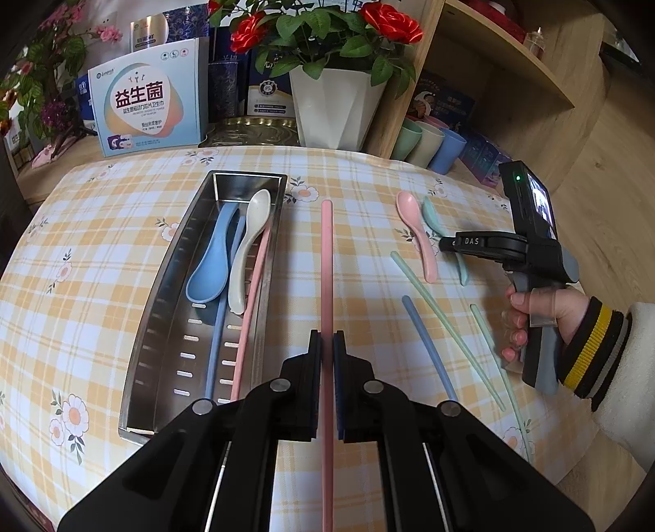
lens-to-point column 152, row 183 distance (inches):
11.6
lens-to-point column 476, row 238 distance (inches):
8.1
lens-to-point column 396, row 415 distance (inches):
2.5
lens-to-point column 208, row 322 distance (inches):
7.8
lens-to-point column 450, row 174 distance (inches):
21.4
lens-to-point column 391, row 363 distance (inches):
8.1
